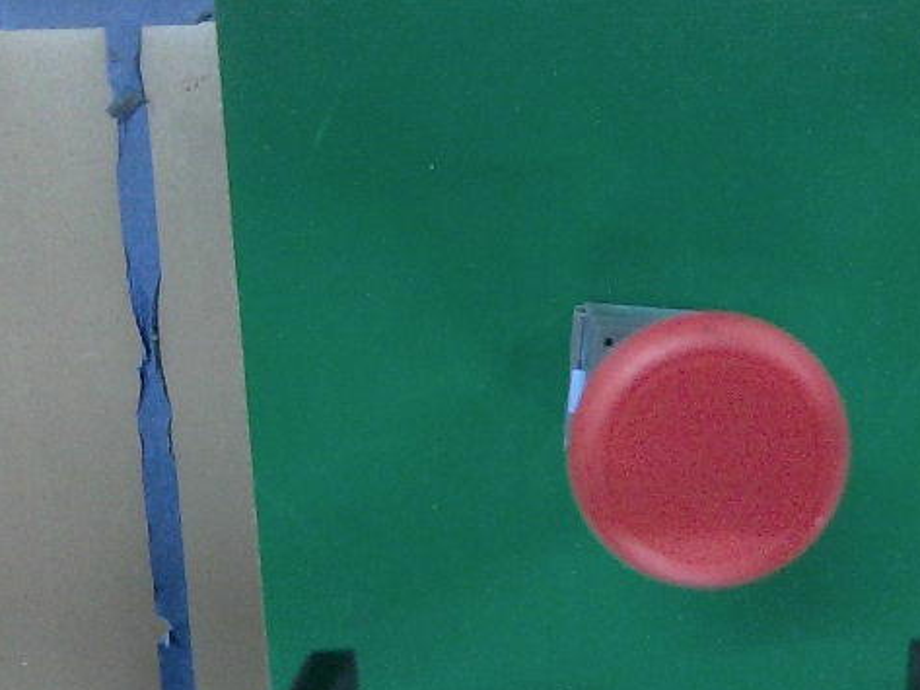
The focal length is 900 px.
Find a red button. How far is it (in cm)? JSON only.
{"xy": [708, 432], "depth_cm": 12.7}
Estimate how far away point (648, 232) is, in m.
0.19
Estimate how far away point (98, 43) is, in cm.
24.8
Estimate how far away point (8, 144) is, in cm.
25.0
